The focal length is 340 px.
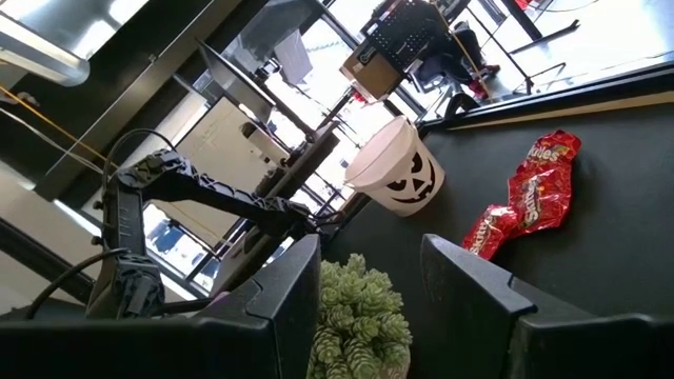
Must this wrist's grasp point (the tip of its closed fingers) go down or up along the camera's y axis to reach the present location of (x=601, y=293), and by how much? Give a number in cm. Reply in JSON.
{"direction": "down", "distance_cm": 5.5}

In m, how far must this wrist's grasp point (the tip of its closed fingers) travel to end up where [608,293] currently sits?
0.225

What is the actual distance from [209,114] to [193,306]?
2.559m

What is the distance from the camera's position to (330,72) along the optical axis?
350.4 cm

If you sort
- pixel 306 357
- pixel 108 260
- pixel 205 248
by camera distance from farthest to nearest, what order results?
pixel 205 248 > pixel 108 260 > pixel 306 357

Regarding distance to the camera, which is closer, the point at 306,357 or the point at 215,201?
the point at 306,357

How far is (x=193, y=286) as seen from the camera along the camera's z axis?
11.468 ft

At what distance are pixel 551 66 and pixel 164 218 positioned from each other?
3.643 metres

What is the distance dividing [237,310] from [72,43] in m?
3.904

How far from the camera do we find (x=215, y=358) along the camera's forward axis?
0.037 m

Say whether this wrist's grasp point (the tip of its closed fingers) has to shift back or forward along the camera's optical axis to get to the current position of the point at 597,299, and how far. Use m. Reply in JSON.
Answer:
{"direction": "forward", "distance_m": 0.132}

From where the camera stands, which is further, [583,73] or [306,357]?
[583,73]

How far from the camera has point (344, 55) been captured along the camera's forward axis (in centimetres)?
350.6

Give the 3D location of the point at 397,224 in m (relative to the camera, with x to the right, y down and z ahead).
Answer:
(0.092, 0.058, 0.576)

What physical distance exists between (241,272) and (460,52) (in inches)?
91.65

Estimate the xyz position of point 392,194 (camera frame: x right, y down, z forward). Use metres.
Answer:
(0.079, 0.006, 0.543)

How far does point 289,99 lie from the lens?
3483 millimetres

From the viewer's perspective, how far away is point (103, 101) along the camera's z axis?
10.688ft

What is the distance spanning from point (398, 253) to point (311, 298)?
0.435 m

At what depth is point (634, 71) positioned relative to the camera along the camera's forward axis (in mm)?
349

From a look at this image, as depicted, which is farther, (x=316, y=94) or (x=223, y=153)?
(x=316, y=94)

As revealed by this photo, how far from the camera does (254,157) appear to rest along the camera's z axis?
2987 millimetres

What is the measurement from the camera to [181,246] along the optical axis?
3.470 m

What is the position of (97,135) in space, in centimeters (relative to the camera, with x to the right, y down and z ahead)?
(-236.9, -53.0, 327.1)

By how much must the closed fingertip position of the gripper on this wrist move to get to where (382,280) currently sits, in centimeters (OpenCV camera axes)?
(2.7, 6.5, 20.8)

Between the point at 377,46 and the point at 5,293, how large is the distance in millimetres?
3236

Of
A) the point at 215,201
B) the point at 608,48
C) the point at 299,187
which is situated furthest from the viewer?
the point at 608,48
